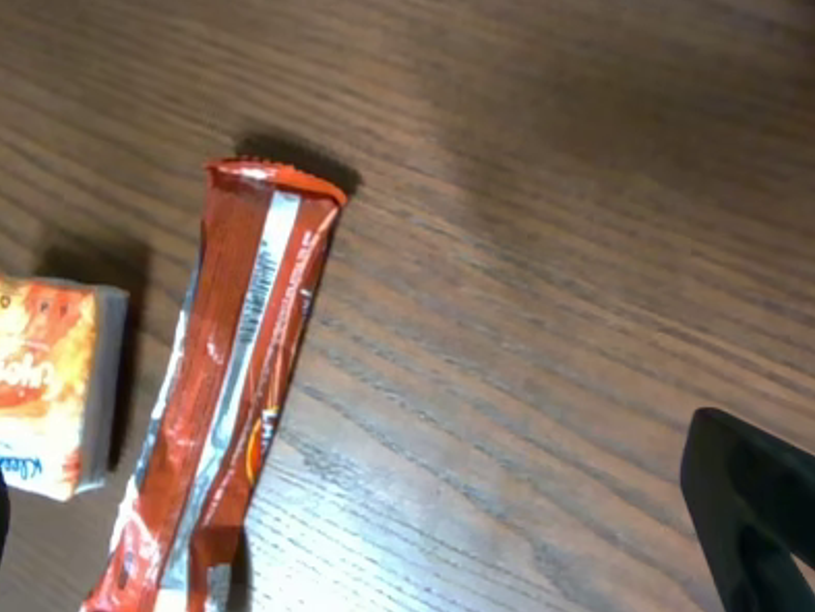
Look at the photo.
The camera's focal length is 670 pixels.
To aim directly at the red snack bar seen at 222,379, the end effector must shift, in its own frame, down.
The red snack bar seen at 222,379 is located 128 mm from the end effector's fingertips.
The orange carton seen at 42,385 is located 168 mm from the end effector's fingertips.
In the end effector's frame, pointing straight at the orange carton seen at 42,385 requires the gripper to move down.
